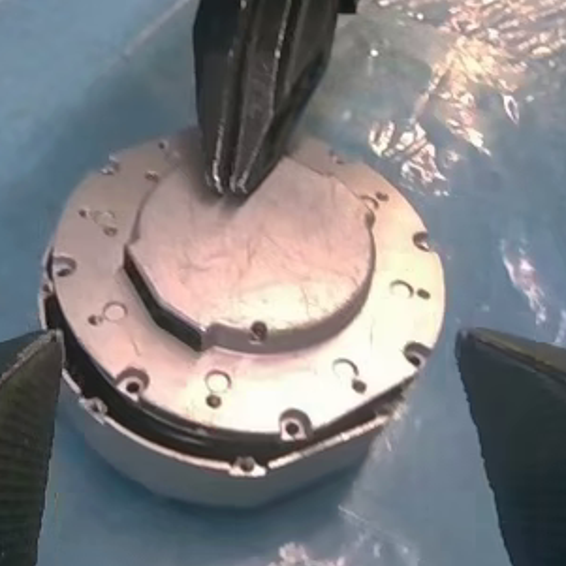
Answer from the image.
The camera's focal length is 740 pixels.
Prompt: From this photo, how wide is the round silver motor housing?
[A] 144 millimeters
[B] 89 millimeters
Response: B

